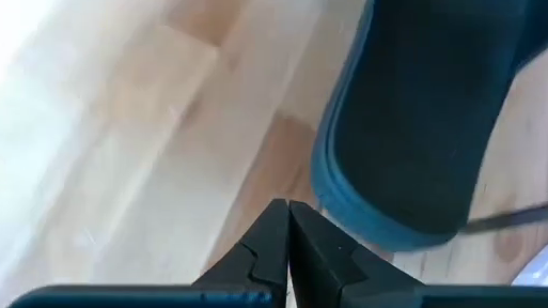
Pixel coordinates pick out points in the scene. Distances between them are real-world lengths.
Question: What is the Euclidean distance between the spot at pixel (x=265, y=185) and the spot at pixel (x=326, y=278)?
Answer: approximately 0.113 m

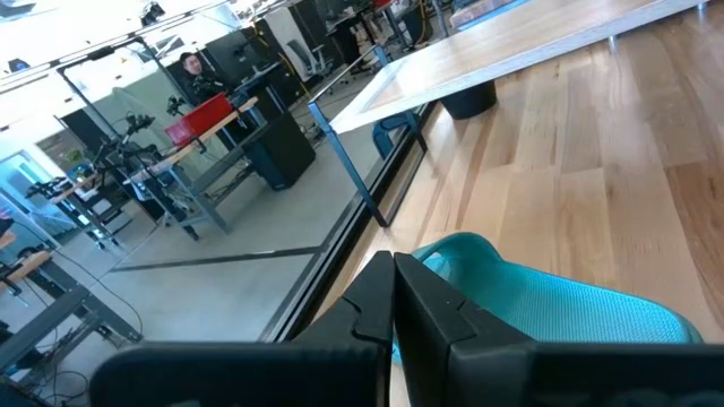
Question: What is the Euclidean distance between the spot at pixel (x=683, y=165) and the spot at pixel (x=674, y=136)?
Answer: approximately 0.051 m

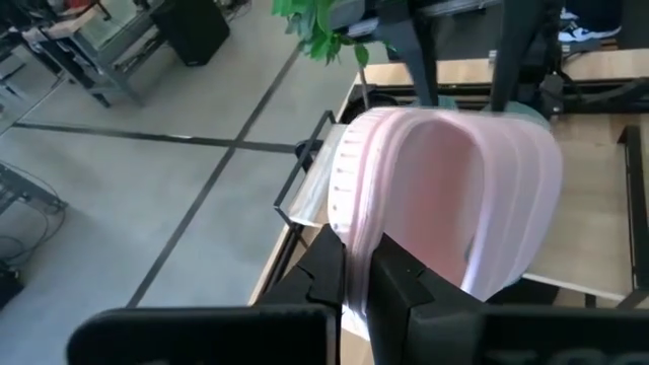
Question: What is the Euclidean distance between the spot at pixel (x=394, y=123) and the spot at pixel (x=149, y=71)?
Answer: approximately 4.407 m

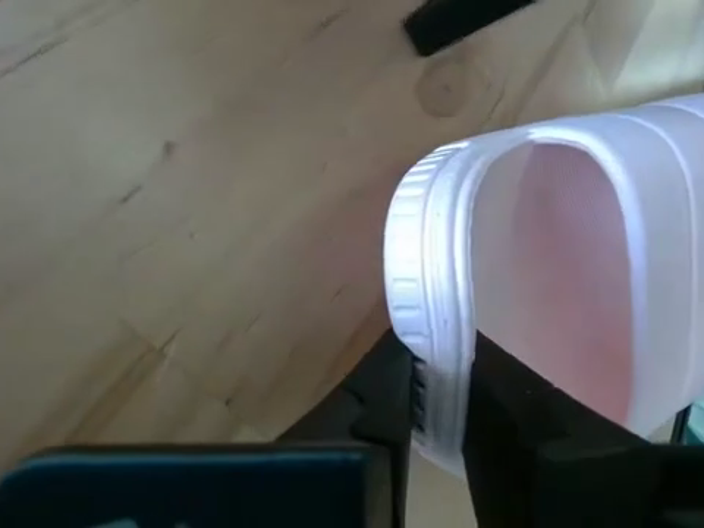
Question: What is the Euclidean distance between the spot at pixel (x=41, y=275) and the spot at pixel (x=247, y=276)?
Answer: approximately 0.034 m

